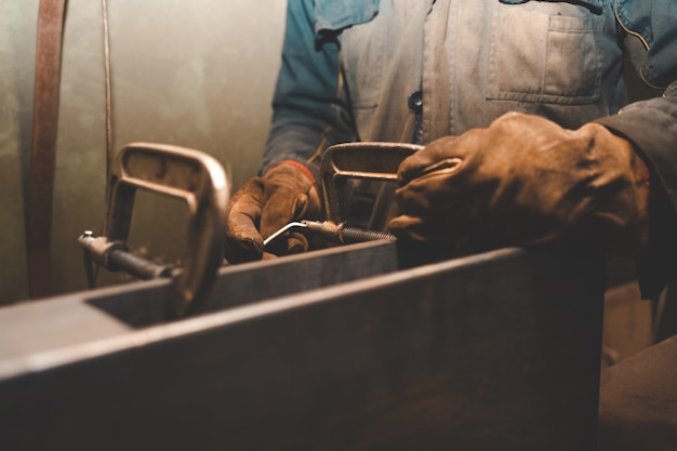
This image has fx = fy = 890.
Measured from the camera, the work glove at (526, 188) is 23.2 inches away.
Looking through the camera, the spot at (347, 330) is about 18.4 inches away.
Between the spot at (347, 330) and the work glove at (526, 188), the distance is 7.4 inches.
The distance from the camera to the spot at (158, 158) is 20.5 inches.
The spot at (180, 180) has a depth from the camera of 19.6 inches.
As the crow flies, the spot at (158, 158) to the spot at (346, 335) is 6.1 inches.
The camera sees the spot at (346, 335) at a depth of 18.5 inches.
